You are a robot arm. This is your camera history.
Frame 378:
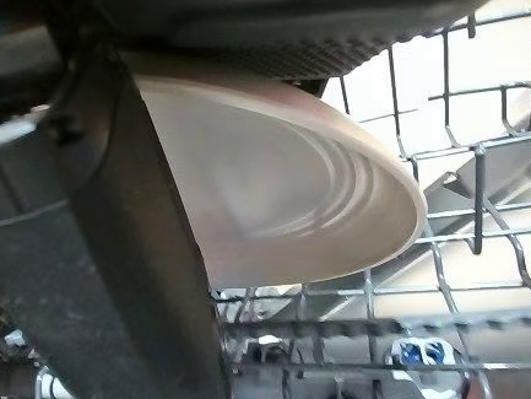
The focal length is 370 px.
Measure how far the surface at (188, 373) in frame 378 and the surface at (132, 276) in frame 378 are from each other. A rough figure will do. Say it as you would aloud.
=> One inch.
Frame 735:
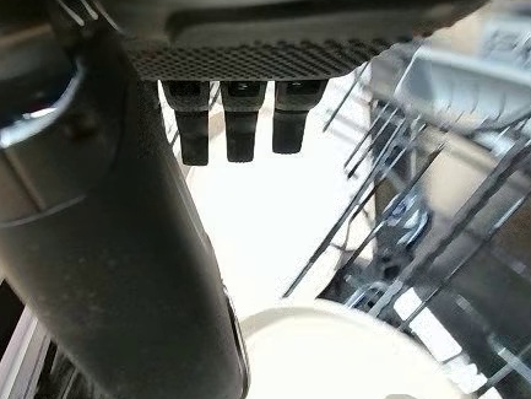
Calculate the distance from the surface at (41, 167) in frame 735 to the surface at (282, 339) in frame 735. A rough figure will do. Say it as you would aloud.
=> Ten inches.
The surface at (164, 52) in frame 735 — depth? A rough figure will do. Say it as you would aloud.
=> Three inches.
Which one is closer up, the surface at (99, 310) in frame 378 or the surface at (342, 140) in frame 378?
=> The surface at (99, 310) in frame 378.
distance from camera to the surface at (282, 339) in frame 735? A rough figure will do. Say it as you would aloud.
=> Eleven inches.
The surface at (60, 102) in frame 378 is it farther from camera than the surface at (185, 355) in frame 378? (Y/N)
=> N.
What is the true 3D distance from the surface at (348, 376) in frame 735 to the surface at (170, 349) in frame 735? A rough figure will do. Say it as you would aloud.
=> Nine inches.
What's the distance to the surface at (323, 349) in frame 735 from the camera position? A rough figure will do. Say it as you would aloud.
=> Eleven inches.
